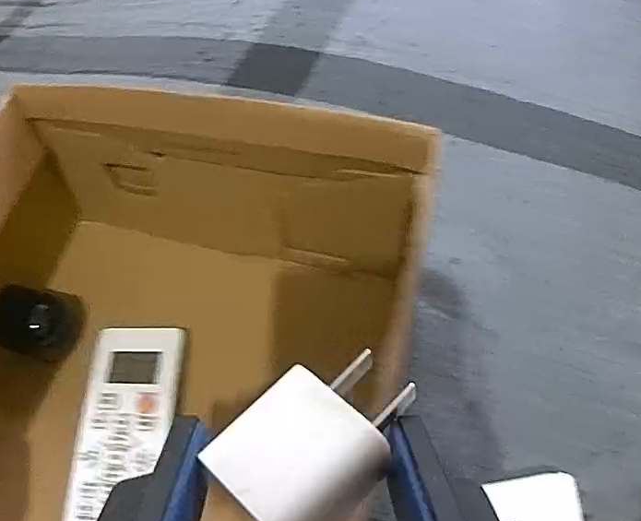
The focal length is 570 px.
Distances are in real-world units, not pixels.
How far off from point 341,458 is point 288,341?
0.194 m

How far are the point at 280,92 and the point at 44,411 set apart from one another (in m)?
0.262

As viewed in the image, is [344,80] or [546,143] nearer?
[546,143]

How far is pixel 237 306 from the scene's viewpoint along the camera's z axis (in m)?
0.306

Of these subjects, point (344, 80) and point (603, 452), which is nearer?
point (603, 452)

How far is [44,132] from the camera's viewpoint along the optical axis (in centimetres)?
27.6

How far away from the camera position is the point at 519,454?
260 mm

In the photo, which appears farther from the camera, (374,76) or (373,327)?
(374,76)

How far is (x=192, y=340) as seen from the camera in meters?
0.297

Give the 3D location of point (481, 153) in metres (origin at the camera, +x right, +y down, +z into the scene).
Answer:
(0.106, -0.071, 0.360)

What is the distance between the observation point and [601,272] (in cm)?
31.2

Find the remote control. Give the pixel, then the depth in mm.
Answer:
[126,412], 259 mm

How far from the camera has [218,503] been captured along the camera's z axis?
25.1cm

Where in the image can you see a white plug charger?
(289, 476)

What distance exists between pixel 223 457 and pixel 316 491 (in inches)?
0.75

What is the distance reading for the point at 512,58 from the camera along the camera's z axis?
16.15 inches

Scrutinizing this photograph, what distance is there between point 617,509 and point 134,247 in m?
0.309

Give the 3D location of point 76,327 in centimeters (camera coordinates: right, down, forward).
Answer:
(-13.6, 3.7, 29.5)

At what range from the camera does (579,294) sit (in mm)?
305
